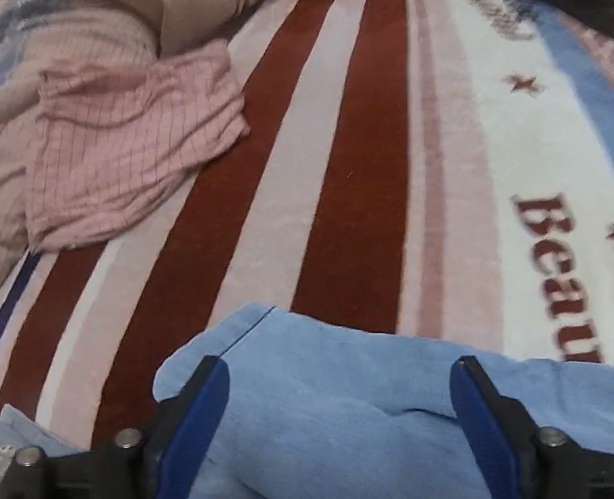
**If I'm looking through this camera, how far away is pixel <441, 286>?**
251mm

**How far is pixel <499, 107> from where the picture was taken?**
343mm

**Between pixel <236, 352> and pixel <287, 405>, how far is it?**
48mm

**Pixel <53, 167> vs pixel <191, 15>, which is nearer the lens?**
Pixel <53, 167>

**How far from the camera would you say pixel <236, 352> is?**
216mm

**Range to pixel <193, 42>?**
544mm

